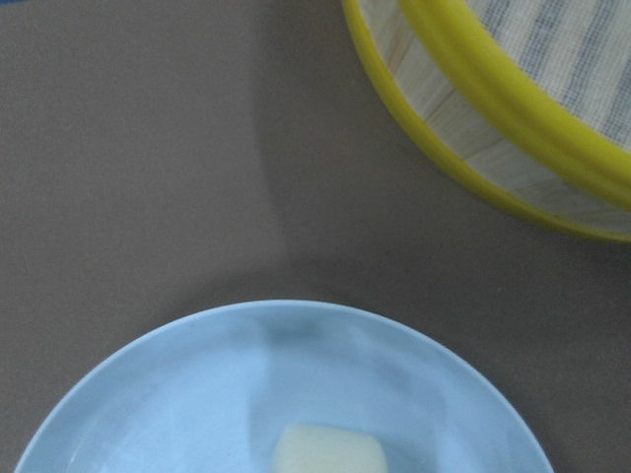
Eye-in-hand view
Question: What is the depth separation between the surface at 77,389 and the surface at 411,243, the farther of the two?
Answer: It's 2.5cm farther away.

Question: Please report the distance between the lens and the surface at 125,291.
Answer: I'd estimate 16.4cm.

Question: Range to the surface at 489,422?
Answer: The camera is 14.9cm from the surface at 489,422.

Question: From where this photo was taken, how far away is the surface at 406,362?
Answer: The depth is 15.3cm.

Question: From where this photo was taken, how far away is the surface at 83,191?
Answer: The depth is 16.5cm.

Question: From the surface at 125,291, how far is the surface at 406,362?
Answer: The distance is about 10.2cm.

